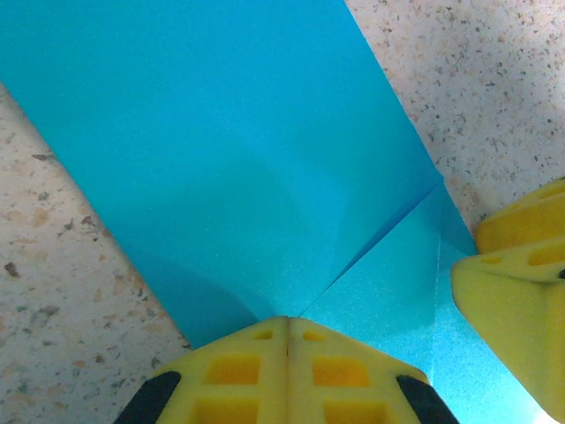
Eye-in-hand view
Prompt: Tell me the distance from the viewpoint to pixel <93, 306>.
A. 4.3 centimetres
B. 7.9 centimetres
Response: B

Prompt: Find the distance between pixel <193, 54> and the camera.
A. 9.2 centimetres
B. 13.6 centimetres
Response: A

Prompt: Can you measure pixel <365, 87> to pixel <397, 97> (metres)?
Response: 0.013 metres

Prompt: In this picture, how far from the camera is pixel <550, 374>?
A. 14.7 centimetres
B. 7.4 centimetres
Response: B

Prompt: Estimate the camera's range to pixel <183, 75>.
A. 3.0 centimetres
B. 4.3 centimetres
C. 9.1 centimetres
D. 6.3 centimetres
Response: C

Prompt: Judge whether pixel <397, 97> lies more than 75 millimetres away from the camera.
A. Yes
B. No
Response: A

